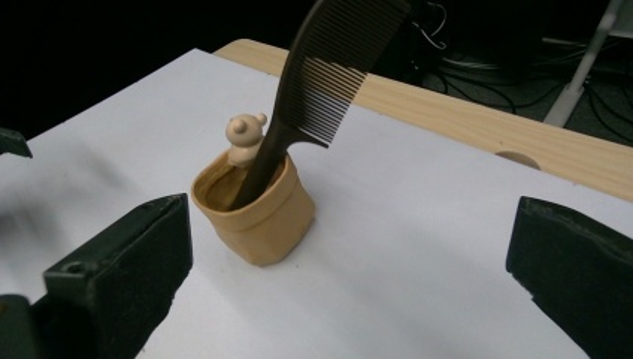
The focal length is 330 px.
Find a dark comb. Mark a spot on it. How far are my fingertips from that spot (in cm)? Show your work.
Where the fingertips would meet: at (341, 198), depth ≈ 11.2 cm
Dark comb: at (312, 83), depth ≈ 21.5 cm
Ahead = object depth - fingertip depth = 21.5 - 11.2 = 10.3 cm
Right of the fingertips ≈ -1.1 cm
Down from the fingertips ≈ -7.0 cm
Total distance = √(ahead² + right² + down²) = √(10.3² + (-1.1)² + (-7.0)²) = 12.5 cm
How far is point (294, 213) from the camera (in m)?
0.26
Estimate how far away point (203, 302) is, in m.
0.26
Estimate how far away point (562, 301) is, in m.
0.07
